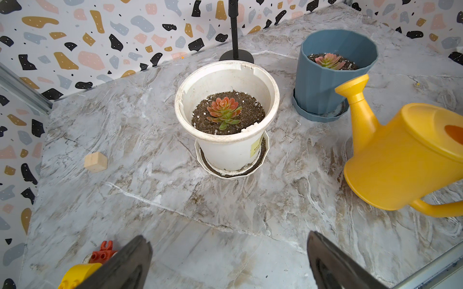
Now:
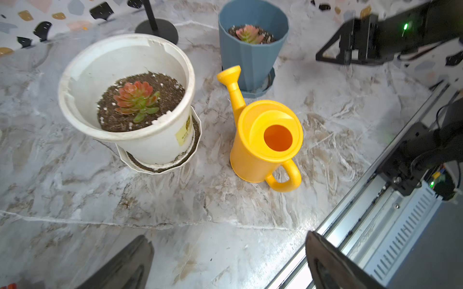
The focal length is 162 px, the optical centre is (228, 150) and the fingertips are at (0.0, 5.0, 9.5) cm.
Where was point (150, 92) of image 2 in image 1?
[236, 106]
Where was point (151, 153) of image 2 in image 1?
[225, 158]
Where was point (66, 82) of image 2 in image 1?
[181, 93]
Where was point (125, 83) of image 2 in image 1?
[216, 98]
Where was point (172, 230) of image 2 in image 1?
[231, 234]
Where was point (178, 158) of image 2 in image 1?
[243, 168]
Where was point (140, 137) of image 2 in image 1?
[231, 141]
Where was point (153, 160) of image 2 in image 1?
[223, 166]
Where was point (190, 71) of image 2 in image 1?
[276, 91]
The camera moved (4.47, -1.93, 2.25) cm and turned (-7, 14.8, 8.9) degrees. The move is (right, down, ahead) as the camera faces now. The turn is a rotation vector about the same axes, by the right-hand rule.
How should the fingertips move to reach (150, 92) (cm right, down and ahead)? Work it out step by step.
In image 1: (236, 106)
Lens distortion: small
Corrected for the turn = (236, 106) rotated by (7, -14.8, -8.9) degrees = (184, 85)
Parallax in x = 184 − 150 = 34 px
Pixels from centre = 184 − 228 = -44 px
Depth = (focal length × move right − pixels from centre × move ahead) / parallax = (162 × 4.47 − (-44) × 2.25) / 34 = (724.14 − (-99)) / 34 = 823.14 / 34 = 24.2 cm
Right of the camera ≈ -11.7 cm
Down from the camera ≈ -8.2 cm
From the fingertips = (right, down, depth) − fingertips = (-11.7, -8.2, 24.2) − (0.0, 5.0, 9.5) = (-11.7, -13.2, 14.7) cm
Would the fingertips close on that exact spot? no
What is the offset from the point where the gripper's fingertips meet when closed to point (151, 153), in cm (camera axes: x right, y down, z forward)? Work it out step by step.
In image 1: (225, 158)
Lens distortion: small
Corrected for the turn = (225, 158) rotated by (7, -14.8, -8.9) degrees = (182, 142)
Parallax in x = 182 − 151 = 31 px
Pixels from centre = 182 − 228 = -46 px
Depth = (focal length × move right − pixels from centre × move ahead) / parallax = (162 × 4.47 − (-46) × 2.25) / 31 = (724.14 − (-103.5)) / 31 = 827.64 / 31 = 26.7 cm
Right of the camera = (x − centre x) × depth / focal length = (151 − 228) × 26.7 / 162 = -12.7 cm
Down from the camera = (y − centre y) × depth / focal length = (153 − 150) × 26.7 / 162 = 0.5 cm
From the fingertips = (right, down, depth) − fingertips = (-12.7, 0.5, 26.7) − (0.0, 5.0, 9.5) = (-12.7, -4.5, 17.2) cm
Would the fingertips close on that exact spot? no
